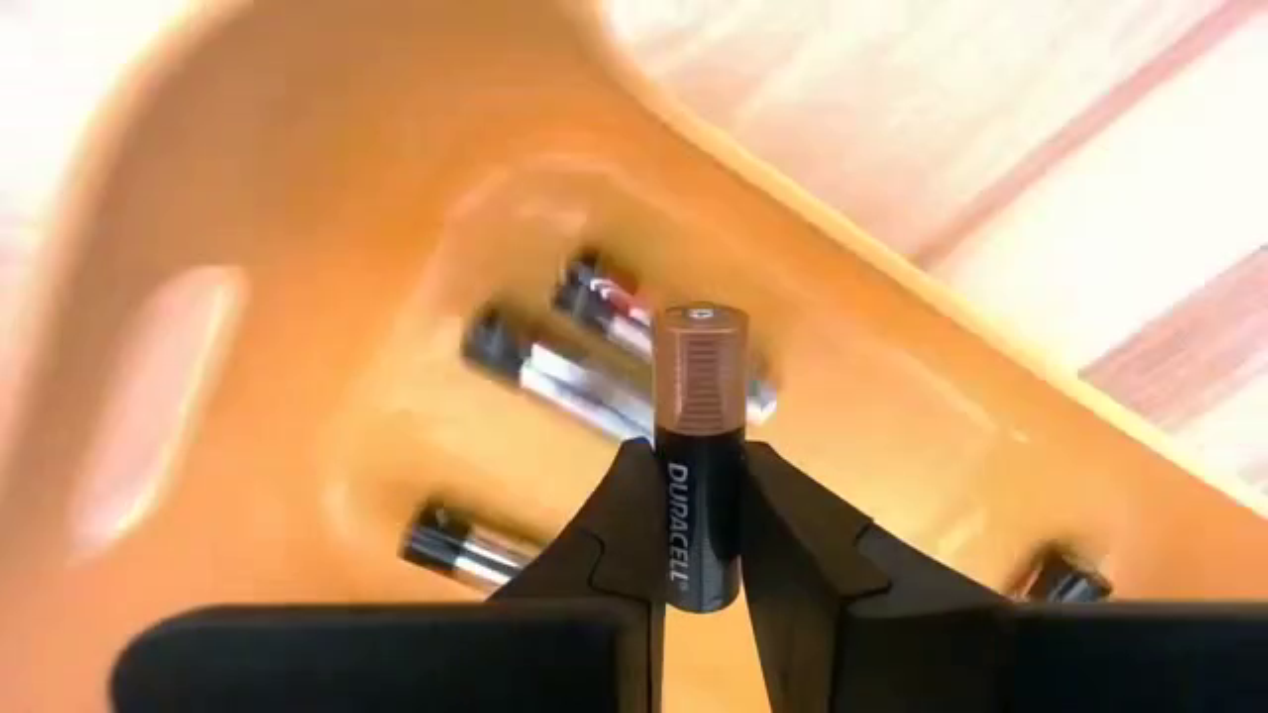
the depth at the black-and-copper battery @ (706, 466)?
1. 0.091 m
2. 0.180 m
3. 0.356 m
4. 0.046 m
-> 1
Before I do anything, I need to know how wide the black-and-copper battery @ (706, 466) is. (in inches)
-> 0.5 in
